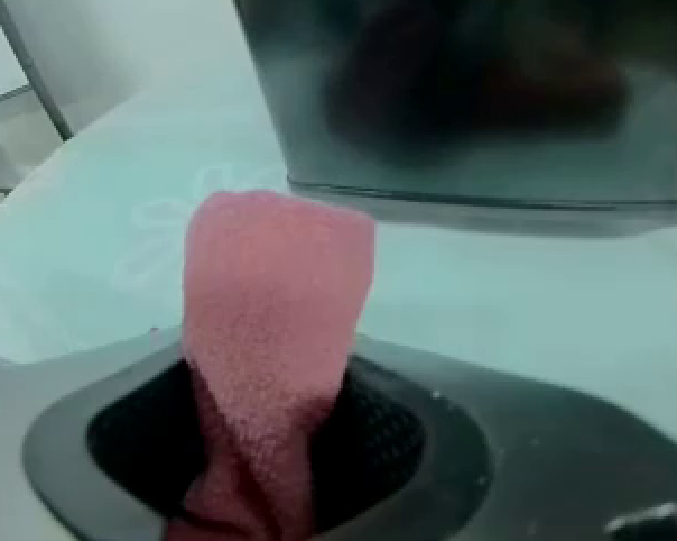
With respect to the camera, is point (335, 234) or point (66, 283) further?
point (66, 283)

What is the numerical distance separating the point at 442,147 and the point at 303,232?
0.09m

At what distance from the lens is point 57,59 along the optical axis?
74.7cm

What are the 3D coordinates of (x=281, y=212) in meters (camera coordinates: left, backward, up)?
(0.013, -0.075, 0.013)

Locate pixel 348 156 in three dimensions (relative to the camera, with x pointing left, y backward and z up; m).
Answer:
(-0.006, -0.157, 0.054)

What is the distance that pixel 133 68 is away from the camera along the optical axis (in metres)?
0.74

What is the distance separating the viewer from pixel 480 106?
12.0cm

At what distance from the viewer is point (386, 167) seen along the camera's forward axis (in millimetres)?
156

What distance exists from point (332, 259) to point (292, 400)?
0.108 ft

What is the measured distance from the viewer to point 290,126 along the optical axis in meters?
0.15

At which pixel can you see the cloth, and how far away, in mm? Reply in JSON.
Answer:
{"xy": [270, 313], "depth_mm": 73}

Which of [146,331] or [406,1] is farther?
[146,331]

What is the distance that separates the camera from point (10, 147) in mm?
1159

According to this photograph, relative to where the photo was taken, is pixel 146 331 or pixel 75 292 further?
pixel 75 292

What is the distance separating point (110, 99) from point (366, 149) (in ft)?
3.75

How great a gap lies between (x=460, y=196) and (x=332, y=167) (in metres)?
0.06

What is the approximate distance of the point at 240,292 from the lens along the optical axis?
0.235 feet

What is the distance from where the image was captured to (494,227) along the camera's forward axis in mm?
183
